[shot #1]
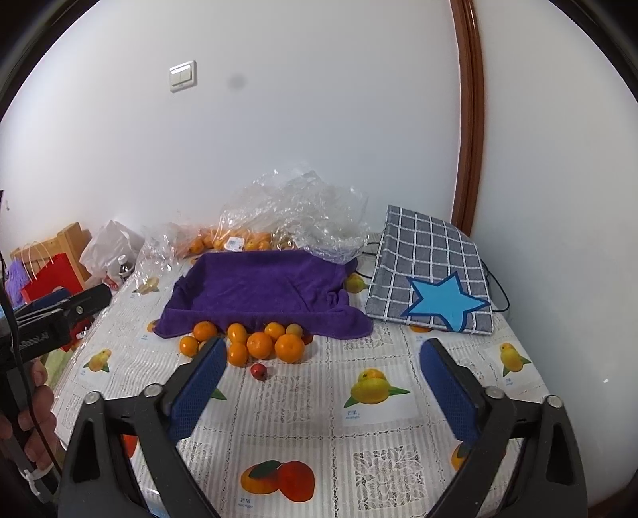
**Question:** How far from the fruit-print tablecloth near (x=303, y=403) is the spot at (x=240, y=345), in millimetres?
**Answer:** 126

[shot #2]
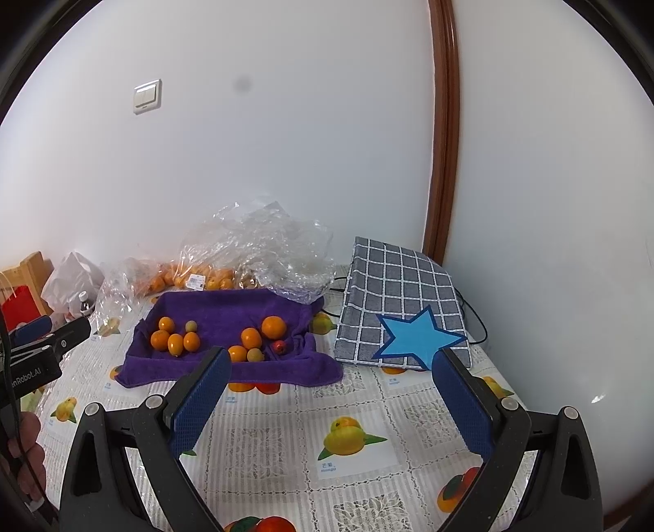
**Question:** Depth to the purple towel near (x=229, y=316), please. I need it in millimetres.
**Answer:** 487

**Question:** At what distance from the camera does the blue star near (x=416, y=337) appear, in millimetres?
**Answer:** 423

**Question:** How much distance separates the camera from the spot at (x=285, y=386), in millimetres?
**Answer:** 354

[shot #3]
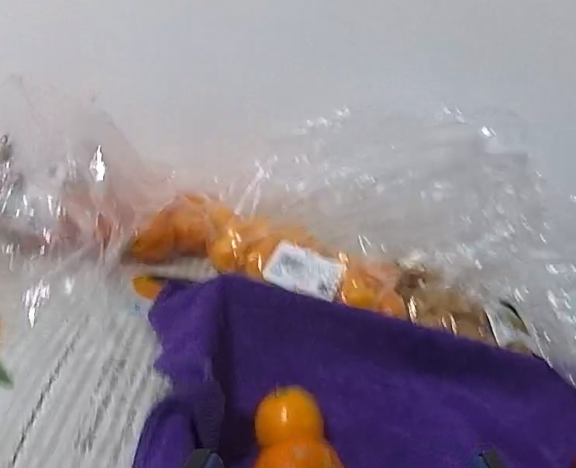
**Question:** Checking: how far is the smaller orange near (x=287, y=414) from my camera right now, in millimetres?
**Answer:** 202

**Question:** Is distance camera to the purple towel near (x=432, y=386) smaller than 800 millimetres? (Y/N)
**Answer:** Y

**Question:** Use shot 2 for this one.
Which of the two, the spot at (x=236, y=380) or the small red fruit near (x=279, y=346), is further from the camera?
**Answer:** small red fruit near (x=279, y=346)

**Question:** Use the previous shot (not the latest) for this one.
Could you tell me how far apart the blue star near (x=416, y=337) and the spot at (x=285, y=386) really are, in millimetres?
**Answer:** 241

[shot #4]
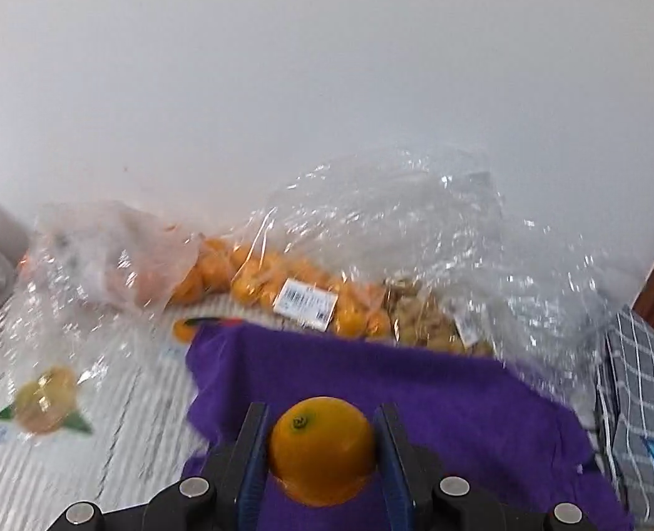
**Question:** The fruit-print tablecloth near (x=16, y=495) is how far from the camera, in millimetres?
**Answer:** 155

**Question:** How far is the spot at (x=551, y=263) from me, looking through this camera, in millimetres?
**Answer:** 325

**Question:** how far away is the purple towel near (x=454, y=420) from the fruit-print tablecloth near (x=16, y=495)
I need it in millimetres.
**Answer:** 354

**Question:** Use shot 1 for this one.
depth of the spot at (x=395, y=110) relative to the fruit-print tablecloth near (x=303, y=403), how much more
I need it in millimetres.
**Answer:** 251

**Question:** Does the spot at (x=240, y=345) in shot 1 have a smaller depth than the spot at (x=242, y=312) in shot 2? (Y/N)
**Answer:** Y

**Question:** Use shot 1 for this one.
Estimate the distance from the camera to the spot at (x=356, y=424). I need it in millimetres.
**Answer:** 259

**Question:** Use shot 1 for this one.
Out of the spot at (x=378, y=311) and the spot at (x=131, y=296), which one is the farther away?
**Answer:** spot at (x=131, y=296)

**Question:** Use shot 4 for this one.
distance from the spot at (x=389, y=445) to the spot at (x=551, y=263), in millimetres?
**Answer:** 311

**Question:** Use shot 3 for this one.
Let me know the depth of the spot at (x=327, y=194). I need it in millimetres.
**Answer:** 415

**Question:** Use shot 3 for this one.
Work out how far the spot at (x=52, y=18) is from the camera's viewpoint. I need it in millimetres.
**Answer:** 410

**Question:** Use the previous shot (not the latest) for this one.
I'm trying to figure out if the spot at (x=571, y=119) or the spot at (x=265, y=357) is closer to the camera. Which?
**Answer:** spot at (x=265, y=357)

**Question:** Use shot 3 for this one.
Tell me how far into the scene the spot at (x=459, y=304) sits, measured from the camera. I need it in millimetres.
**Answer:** 380

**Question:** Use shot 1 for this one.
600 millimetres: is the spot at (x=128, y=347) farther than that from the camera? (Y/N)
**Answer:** N

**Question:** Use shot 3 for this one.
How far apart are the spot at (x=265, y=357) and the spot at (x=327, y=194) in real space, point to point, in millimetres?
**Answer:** 181

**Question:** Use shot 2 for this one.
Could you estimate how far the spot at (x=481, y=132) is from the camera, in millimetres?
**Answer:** 449

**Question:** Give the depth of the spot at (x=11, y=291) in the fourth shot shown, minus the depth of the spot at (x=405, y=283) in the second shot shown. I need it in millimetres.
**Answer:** -161

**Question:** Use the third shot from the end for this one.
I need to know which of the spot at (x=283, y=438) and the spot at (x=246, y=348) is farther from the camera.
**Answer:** spot at (x=246, y=348)

